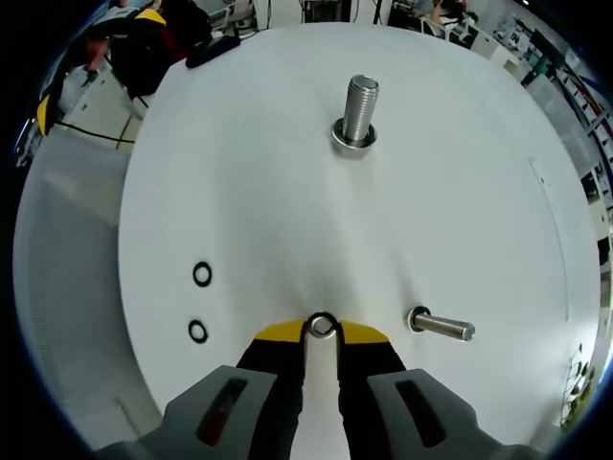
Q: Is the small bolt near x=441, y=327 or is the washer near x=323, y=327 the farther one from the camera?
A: That would be the washer.
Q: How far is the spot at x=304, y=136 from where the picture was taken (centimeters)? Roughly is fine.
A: It's about 16 centimeters away.
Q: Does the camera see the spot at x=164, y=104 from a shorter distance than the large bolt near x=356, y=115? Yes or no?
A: No
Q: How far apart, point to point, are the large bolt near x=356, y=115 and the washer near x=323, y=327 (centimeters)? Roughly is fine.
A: Somewhere around 14 centimeters.
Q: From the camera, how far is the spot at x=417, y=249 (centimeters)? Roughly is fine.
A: Roughly 13 centimeters from the viewpoint.
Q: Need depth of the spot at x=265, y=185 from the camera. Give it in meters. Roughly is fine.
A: It's roughly 0.15 meters from the lens.
